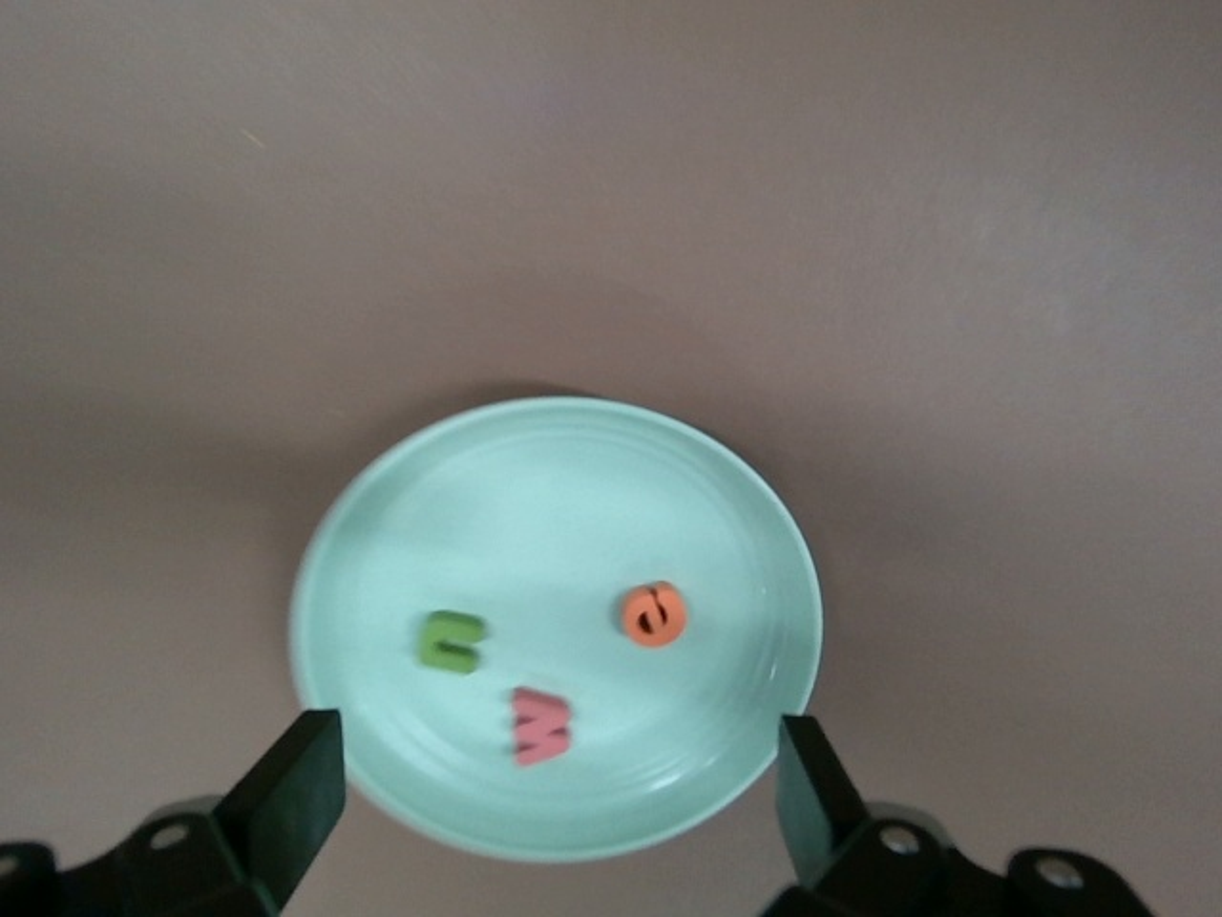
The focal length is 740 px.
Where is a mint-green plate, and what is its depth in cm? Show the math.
Location: (520, 514)
Endpoints: (293, 629), (820, 629)
Apparent span = 820 - 293 = 527 px
Real span: about 19.8 cm
Depth = focal length * real span / apparent span = 740 * 19.8 / 527 = 27.8 cm
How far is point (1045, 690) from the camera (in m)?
0.332
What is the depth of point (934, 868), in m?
0.099
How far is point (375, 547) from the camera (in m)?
0.278
